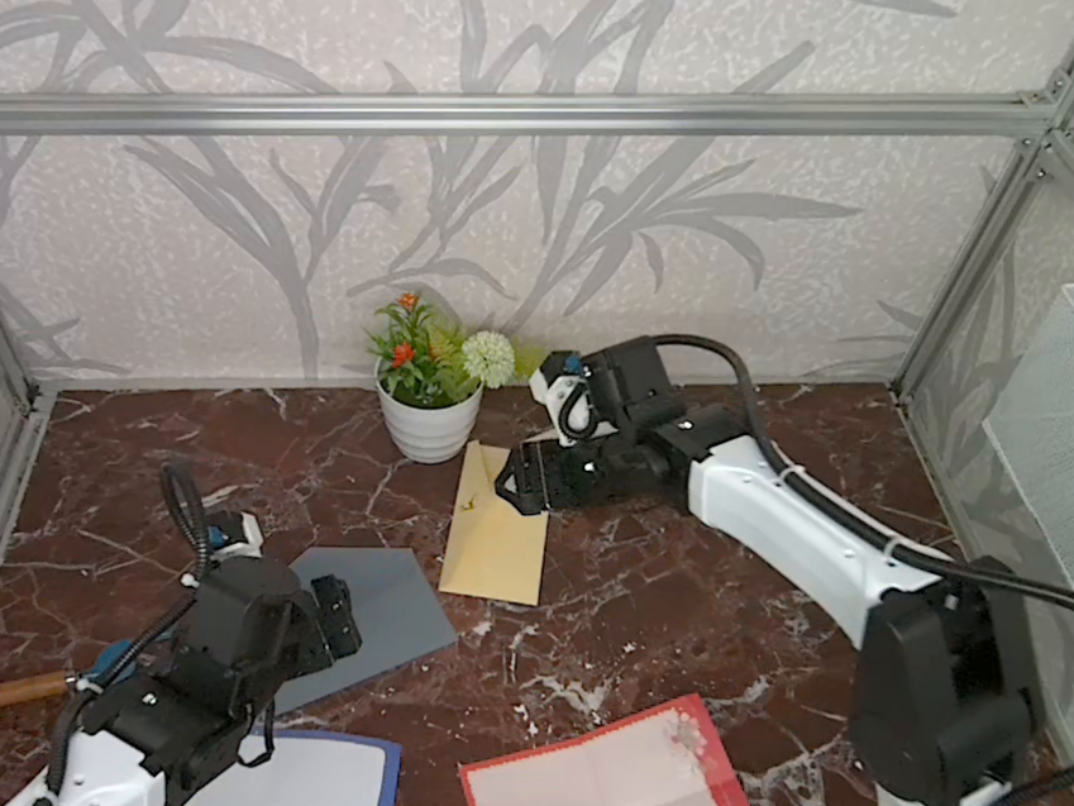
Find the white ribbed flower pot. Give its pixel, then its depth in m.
(443, 434), 1.096 m
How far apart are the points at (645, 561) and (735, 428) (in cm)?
39.5
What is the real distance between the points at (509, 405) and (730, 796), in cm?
55.5
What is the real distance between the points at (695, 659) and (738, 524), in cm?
37.5
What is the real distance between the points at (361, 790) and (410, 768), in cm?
5.2
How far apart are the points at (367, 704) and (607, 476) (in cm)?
35.3
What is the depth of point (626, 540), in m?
1.079
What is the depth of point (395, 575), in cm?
105.0
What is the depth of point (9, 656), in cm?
98.4
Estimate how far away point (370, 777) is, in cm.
89.4
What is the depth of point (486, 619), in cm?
100.9
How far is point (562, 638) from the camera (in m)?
0.993
